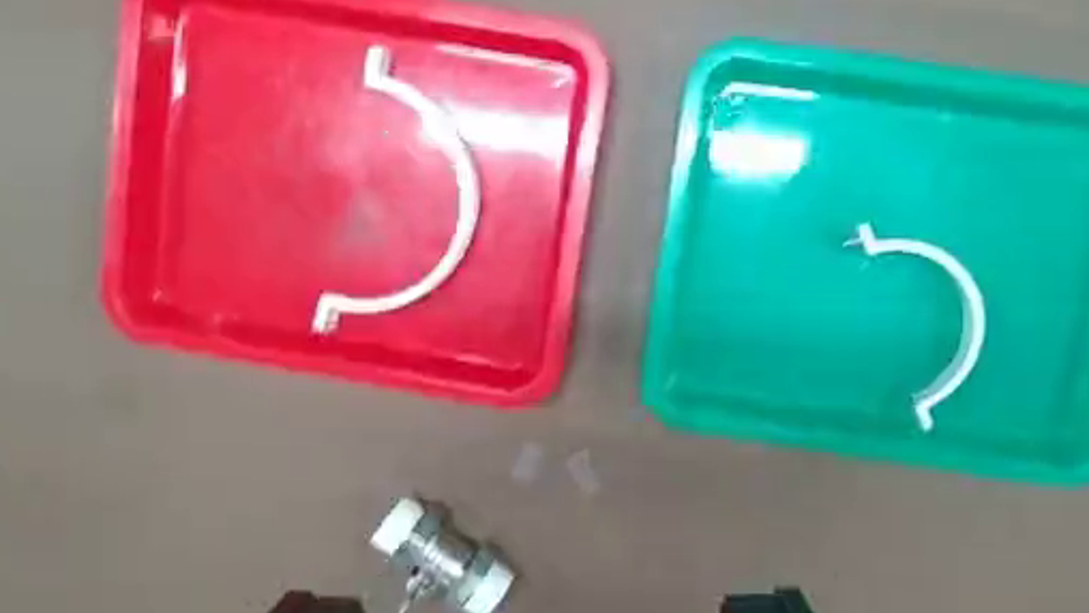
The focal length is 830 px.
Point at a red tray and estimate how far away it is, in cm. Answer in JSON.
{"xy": [286, 174], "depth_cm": 58.8}
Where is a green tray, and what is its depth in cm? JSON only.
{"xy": [792, 337], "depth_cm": 58.6}
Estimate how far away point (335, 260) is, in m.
0.595
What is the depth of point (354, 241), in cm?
59.3
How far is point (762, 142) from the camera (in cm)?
56.7
